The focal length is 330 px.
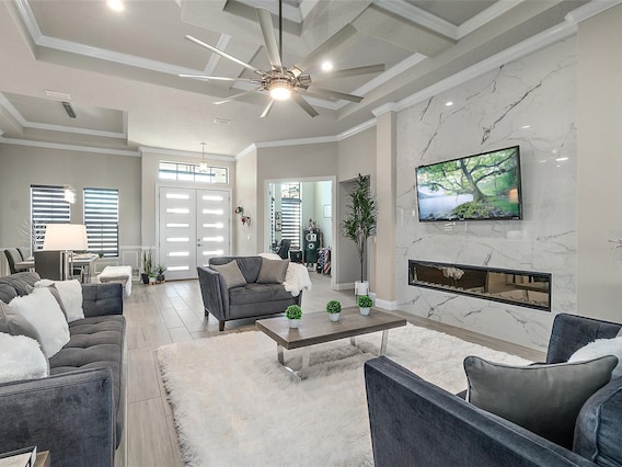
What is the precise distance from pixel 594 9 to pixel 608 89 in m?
0.71

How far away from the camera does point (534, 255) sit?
358 centimetres

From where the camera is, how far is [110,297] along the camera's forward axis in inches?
118

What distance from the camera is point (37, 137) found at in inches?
268

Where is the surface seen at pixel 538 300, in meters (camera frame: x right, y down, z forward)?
(2.37, 0.70, 3.57)

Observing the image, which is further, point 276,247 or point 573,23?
point 276,247

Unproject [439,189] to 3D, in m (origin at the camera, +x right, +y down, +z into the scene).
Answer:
(1.70, -0.59, 4.47)

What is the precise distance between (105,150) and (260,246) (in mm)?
4374

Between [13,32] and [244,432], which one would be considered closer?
[244,432]

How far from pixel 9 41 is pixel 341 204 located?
5433 millimetres

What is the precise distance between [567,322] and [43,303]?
321 centimetres

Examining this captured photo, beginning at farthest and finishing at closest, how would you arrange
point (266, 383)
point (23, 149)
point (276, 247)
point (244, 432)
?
point (276, 247)
point (23, 149)
point (266, 383)
point (244, 432)

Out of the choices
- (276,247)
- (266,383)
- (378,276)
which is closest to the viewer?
(266,383)

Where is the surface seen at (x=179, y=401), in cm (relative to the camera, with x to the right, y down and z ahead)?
(-94, 119, 231)

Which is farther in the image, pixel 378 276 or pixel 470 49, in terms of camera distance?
pixel 378 276

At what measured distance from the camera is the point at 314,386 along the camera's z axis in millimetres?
2558

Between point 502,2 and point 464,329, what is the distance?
3545 mm

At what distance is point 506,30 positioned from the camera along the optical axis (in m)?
3.32

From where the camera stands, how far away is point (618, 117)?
2868 mm

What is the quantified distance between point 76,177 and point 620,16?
9.17 m

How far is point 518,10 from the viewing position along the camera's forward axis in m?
3.22

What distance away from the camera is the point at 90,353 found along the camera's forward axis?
6.58 feet

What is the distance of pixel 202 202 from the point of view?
832 cm
